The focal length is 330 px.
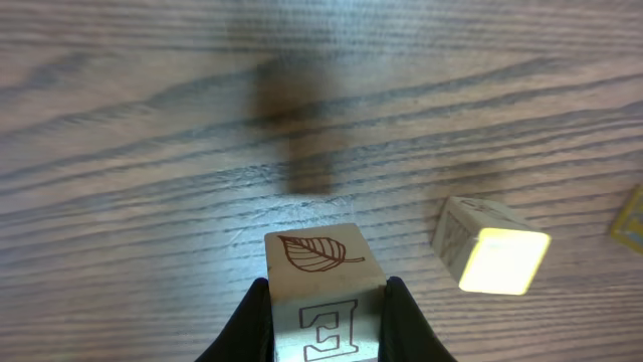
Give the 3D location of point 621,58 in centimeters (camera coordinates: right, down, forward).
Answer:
(12.5, -5.1, 13.5)

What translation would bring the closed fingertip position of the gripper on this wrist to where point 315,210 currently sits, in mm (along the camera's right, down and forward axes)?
(-2, -21, 53)

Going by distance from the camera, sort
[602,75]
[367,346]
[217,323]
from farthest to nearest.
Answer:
[217,323] → [602,75] → [367,346]

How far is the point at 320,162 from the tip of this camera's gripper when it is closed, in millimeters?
62

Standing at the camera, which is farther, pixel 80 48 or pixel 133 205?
pixel 133 205

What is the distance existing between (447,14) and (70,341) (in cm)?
23.0

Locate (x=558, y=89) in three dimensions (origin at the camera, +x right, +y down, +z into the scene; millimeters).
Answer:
(100, -39, 138)

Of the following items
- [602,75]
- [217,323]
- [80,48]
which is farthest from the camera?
[217,323]

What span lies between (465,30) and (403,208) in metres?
0.078

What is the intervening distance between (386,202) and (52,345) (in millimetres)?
181

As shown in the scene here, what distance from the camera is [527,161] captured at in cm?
14.8

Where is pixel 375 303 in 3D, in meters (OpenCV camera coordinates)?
(0.014, 0.032, 0.086)

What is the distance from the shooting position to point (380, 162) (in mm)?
143

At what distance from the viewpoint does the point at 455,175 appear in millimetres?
148

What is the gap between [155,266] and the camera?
0.152 m

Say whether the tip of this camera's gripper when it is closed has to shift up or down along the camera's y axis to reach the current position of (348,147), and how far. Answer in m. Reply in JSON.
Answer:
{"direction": "up", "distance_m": 0.048}

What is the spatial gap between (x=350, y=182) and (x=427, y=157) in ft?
0.117

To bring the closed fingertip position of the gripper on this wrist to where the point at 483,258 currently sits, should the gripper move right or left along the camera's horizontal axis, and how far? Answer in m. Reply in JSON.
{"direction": "right", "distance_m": 0.065}

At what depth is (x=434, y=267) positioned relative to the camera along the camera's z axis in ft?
0.544

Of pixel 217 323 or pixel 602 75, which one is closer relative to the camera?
pixel 602 75

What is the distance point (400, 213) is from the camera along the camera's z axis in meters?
0.153

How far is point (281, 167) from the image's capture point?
140mm

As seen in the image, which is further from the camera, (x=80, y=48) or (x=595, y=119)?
(x=595, y=119)

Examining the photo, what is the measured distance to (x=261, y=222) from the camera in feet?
0.486

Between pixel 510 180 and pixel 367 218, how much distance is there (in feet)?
0.228

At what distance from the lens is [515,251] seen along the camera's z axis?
12.9 cm

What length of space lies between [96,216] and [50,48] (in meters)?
0.067
